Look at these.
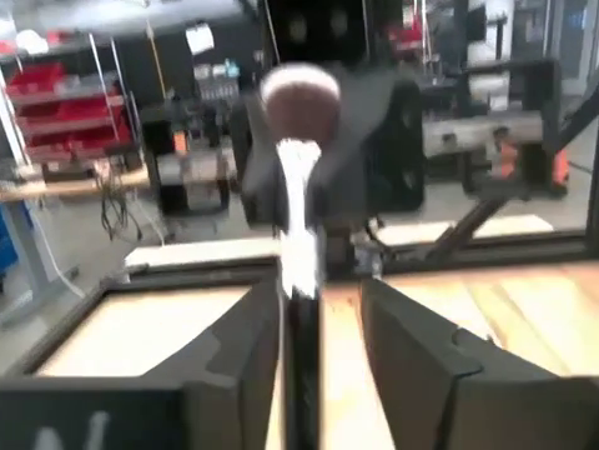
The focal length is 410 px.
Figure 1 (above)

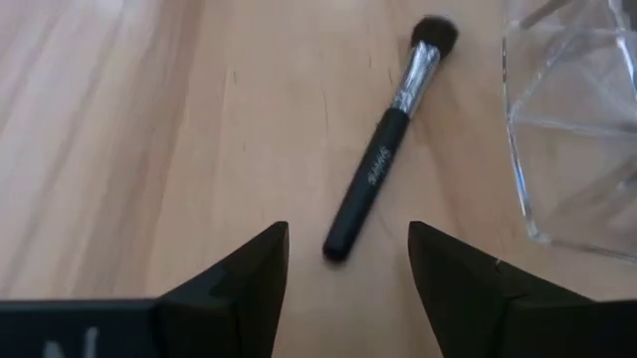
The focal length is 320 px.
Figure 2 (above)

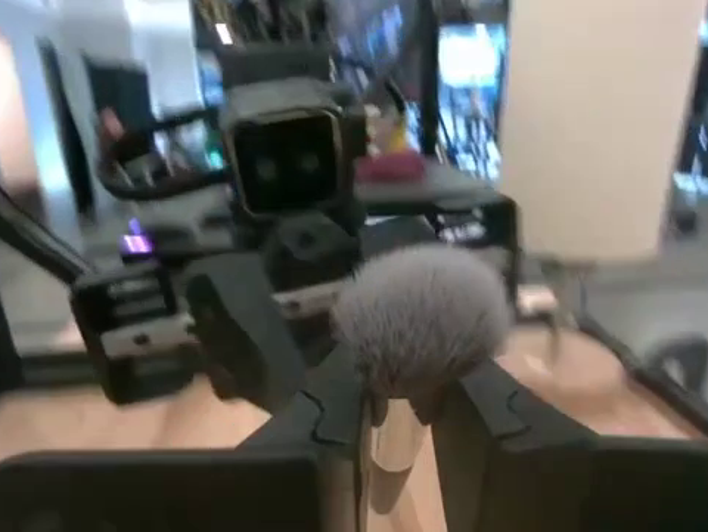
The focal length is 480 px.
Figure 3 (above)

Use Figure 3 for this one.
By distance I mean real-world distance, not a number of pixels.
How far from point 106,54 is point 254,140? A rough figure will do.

Roughly 5.0 m

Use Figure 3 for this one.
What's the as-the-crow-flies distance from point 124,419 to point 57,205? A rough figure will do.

Roughly 4.8 m

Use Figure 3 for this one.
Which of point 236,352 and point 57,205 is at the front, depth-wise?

Point 236,352

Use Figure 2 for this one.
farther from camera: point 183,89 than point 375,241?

Yes

